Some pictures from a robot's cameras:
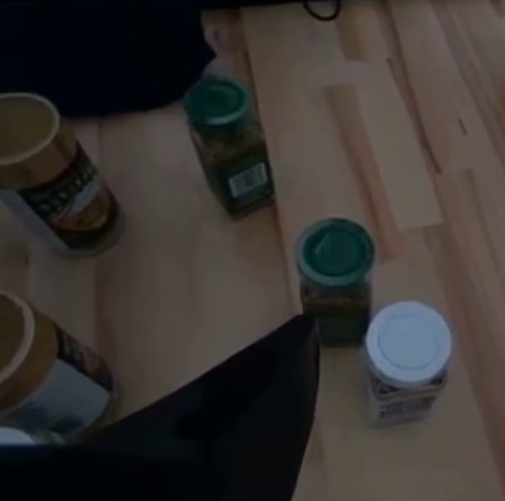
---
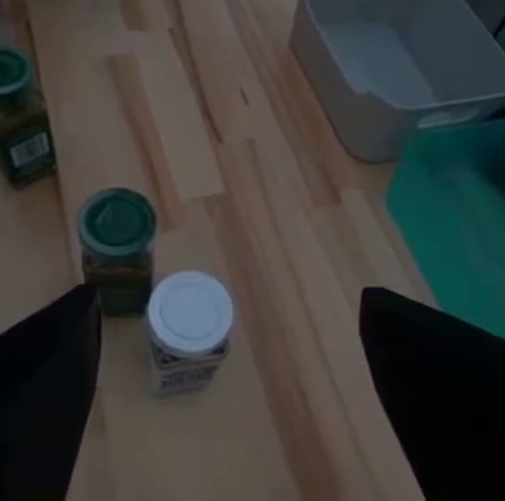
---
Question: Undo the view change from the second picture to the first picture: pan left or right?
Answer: right

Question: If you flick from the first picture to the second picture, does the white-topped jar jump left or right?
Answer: left

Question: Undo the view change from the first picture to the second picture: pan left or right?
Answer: left

